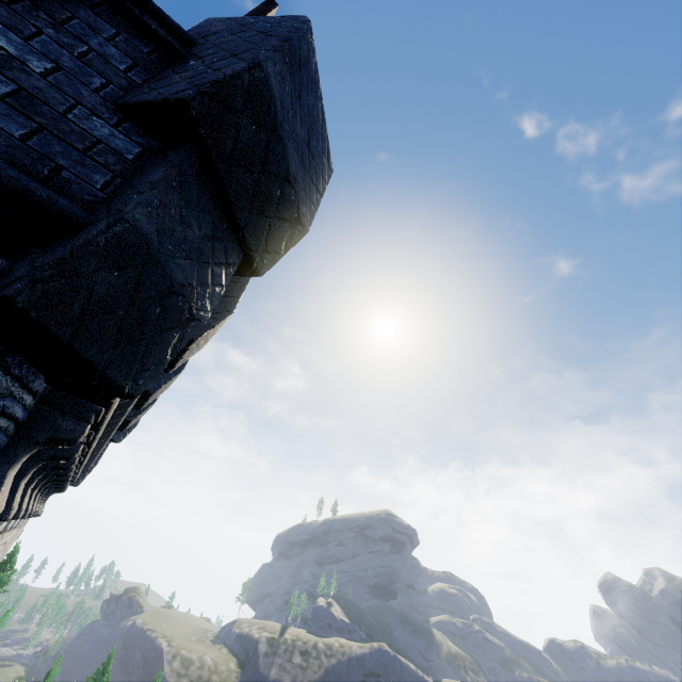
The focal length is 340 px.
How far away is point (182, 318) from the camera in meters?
2.20

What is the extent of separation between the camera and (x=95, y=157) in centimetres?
186

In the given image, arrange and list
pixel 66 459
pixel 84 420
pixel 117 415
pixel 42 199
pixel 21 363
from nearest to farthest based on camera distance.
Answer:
pixel 42 199 → pixel 21 363 → pixel 84 420 → pixel 66 459 → pixel 117 415

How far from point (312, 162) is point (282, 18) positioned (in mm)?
1123

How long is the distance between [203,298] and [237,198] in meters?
0.77

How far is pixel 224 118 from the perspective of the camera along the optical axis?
7.03 feet

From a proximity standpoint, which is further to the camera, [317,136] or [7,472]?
[317,136]

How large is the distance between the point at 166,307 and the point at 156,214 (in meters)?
0.53

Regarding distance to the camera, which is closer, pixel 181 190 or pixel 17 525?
pixel 181 190

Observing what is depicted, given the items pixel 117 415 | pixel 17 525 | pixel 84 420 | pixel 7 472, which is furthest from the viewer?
pixel 17 525

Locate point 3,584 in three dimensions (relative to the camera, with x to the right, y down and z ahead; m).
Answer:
(-39.47, 28.50, 39.91)

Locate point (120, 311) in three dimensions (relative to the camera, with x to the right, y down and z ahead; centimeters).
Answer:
(-118, -16, 183)

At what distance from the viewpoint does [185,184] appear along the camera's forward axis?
6.82 ft

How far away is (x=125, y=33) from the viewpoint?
2.31 metres

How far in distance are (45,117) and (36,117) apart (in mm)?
38

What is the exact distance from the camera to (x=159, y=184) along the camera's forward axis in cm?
188

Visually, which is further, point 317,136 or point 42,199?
point 317,136

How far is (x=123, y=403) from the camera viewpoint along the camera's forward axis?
11.4 feet

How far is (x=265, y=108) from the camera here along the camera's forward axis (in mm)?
2367

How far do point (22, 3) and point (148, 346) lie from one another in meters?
2.06

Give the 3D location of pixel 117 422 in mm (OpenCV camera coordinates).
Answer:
(-2872, 1049, 4387)

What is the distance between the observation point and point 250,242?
2715 mm

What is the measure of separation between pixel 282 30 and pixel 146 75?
1.10 meters
